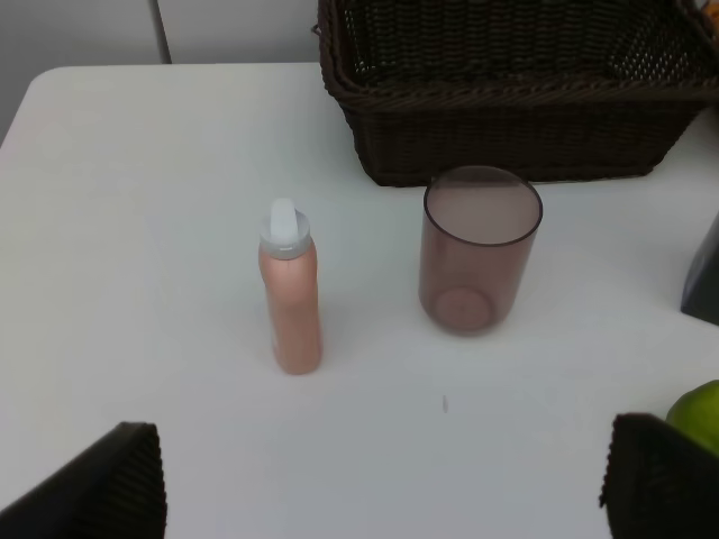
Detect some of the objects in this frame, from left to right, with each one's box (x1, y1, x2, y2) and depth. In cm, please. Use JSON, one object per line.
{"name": "pink bottle", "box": [260, 199, 322, 375], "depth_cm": 37.2}
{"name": "dark brown wicker basket", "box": [319, 0, 719, 186], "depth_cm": 46.5}
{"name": "brown translucent cup", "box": [419, 166, 543, 334], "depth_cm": 44.5}
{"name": "green fruit", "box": [666, 381, 719, 456], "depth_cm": 36.6}

